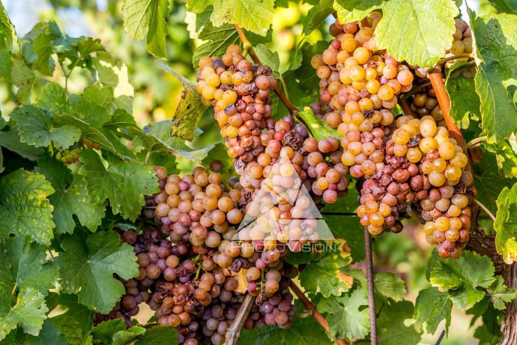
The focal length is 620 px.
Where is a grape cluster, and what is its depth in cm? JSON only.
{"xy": [358, 73], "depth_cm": 48.2}
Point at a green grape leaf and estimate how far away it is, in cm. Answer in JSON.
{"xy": [508, 70], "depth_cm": 49.4}
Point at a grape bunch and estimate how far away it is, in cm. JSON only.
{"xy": [209, 307], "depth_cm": 58.2}
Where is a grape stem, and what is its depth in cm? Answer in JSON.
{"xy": [324, 325], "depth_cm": 59.7}
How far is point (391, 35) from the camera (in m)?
0.459
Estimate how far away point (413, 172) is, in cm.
47.6
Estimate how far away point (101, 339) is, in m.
0.543
